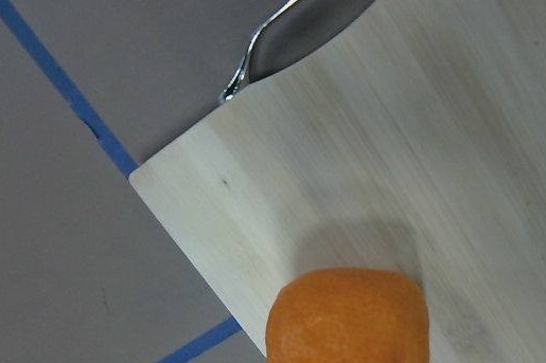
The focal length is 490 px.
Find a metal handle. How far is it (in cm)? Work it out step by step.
Position in the image: (287, 23)
Endpoints: (289, 1), (322, 45)
Span in the image = √((322 - 289)² + (45 - 1)²) = 55 px
Real span ≈ 2.3 cm
Distance from the camera = focal length × real span / span in the image = 490 × 2.3 / 55 = 20.5 cm
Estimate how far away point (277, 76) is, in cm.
21.6
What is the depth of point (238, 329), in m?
0.28
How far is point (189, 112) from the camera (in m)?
0.24
